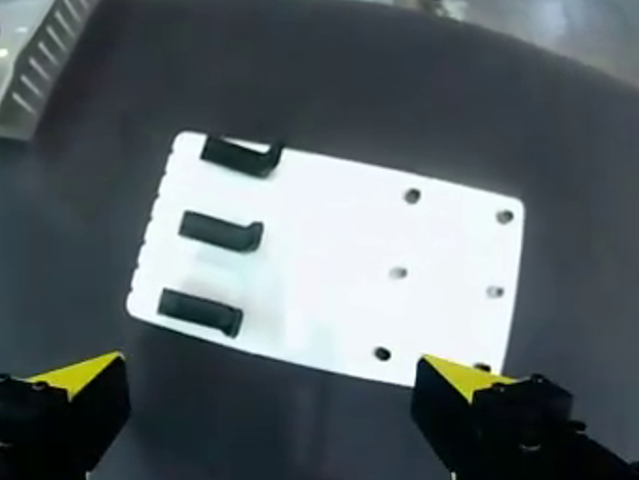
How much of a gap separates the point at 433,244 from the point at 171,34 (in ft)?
1.03

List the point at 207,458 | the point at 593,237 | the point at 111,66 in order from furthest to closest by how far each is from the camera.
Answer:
the point at 111,66 → the point at 593,237 → the point at 207,458

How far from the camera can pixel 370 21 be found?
0.34 metres

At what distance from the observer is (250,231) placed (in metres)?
0.28

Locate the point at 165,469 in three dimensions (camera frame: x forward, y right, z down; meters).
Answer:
(0.265, -0.120, 0.188)

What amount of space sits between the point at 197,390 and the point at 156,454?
0.231 feet

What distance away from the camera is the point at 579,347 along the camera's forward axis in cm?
28.1

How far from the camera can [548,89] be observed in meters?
0.33

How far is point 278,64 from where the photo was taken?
329mm

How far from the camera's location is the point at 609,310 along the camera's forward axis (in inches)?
11.27

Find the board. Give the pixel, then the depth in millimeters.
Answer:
(351, 263), 292 millimeters

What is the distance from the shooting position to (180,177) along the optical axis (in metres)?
0.30

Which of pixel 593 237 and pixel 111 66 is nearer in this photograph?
pixel 593 237

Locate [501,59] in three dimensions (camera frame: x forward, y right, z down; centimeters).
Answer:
(33.1, 18.2, -17.4)

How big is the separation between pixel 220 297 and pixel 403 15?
312 millimetres

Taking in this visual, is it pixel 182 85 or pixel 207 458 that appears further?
pixel 182 85

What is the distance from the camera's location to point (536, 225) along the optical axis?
301mm

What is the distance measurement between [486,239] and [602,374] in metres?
0.18
